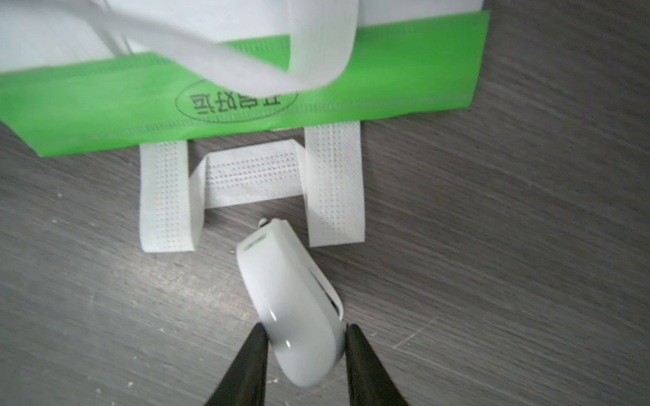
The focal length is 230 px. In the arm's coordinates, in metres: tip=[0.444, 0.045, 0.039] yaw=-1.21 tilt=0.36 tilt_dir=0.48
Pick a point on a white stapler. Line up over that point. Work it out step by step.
White stapler: pixel (287, 301)
Where the gripper would land: (314, 334)
Offset right in the picture: about -0.009 m
Offset up in the picture: about 0.017 m
Picture right, in the arm's axes = (cos(yaw), sin(yaw)) = (cos(-1.21), sin(-1.21)) = (0.353, -0.936)
Picture up, in the arm's axes = (-sin(yaw), cos(yaw)) = (0.936, 0.353)
Move = offset right * picture right + offset up * picture up = -0.009 * (0.353, -0.936) + 0.017 * (0.936, 0.353) = (0.013, 0.014) m
New position = tip + move = (0.444, 0.045) + (0.013, 0.014) = (0.457, 0.059) m
Distance to move = sqrt(0.013^2 + 0.014^2) = 0.019 m
Lined up already (within 0.02 m)? 0.019 < 0.02, so yes
